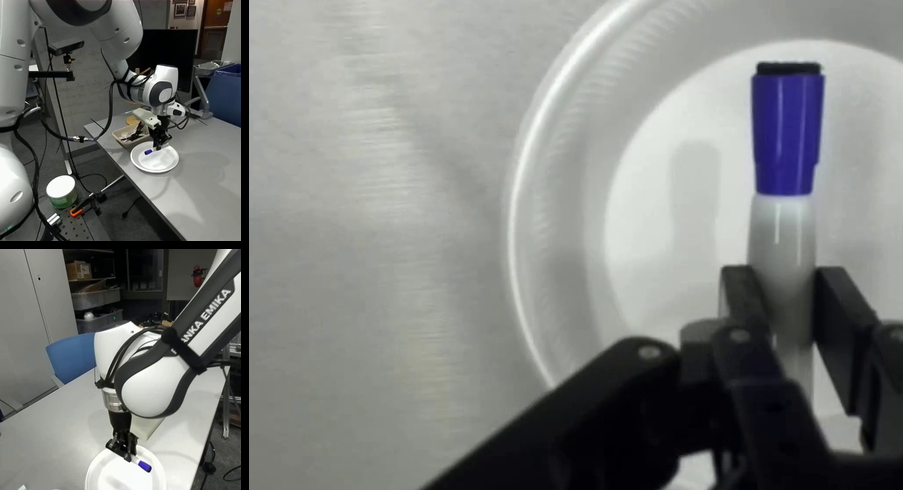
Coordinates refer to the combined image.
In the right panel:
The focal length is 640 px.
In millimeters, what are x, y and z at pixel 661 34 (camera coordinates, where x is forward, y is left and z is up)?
(213, -29, 71)

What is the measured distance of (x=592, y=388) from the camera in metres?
0.111

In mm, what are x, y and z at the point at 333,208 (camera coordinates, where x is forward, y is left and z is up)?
(266, 93, 14)

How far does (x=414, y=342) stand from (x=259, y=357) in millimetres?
65

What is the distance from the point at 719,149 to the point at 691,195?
20 mm

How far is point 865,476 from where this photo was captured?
0.088 metres

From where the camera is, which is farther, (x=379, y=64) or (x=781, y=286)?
(x=379, y=64)

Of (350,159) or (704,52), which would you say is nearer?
(704,52)

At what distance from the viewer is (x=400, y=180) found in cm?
26.0

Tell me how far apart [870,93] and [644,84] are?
0.278 feet

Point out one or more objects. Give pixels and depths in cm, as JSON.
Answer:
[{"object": "tabletop", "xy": [273, 260], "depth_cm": 27.6}, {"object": "violet cap", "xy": [787, 132], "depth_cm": 15.2}, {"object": "plate", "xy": [564, 199], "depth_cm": 23.5}]

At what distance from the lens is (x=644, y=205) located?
0.812 feet

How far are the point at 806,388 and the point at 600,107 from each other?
11.6 cm

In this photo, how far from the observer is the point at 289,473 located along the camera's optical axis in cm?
30.6

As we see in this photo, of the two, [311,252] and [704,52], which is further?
[311,252]

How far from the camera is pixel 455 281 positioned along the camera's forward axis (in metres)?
0.270

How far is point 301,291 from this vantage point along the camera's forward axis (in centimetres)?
27.9

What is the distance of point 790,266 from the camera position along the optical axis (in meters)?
0.161
